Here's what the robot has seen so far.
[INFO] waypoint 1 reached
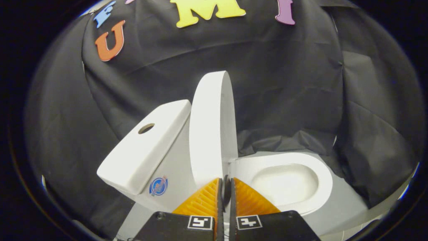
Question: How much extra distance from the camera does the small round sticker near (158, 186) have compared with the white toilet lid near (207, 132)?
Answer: Around 6.9 cm deeper.

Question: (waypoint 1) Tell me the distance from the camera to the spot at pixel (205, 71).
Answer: Roughly 78.9 cm from the viewpoint.

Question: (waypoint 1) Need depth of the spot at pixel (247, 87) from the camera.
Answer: 86.8 cm from the camera.

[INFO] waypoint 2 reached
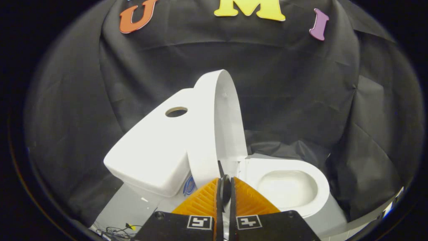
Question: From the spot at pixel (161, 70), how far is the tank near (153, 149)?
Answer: About 75.7 cm, straight-line.

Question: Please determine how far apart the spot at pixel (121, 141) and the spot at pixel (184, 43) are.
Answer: They're about 71.0 cm apart.

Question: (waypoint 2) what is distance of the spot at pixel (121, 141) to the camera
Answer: Close to 19.8 cm.

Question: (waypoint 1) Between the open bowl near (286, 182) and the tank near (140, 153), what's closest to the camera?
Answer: The tank is nearer.

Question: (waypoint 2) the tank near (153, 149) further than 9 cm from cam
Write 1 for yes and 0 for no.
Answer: 1

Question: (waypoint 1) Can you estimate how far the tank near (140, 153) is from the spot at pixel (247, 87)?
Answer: roughly 81.7 cm

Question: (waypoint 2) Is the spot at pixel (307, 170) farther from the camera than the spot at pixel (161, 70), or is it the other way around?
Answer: I think the spot at pixel (161, 70).

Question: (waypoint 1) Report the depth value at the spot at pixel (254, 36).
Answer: Looks like 62.2 cm.

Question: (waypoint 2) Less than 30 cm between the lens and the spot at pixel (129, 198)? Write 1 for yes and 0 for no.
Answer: 0

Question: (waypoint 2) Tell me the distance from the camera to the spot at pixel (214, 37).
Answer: I'd say 61.8 cm.

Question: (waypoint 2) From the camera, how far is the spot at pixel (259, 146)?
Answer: Estimated at 114.5 cm.

